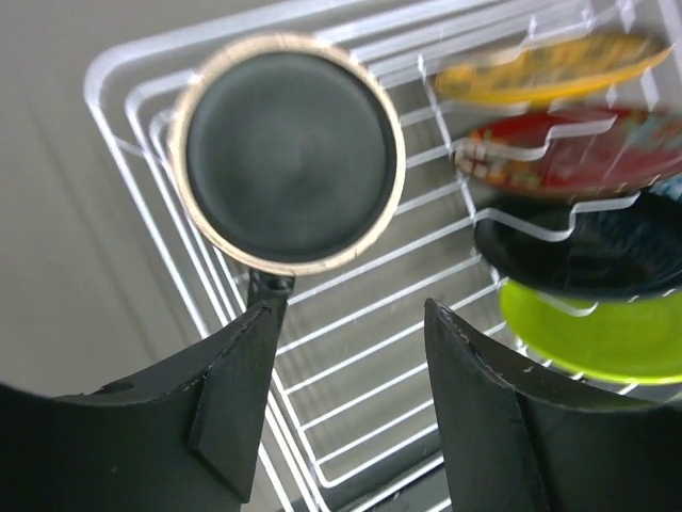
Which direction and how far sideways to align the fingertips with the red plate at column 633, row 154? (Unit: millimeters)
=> right by 174 mm
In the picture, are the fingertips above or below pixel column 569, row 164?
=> below
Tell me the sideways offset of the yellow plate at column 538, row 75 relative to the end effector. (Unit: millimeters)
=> right by 127 mm
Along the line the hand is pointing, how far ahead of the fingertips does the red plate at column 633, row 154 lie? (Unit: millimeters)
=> 132 mm
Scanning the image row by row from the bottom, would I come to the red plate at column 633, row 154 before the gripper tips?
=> no
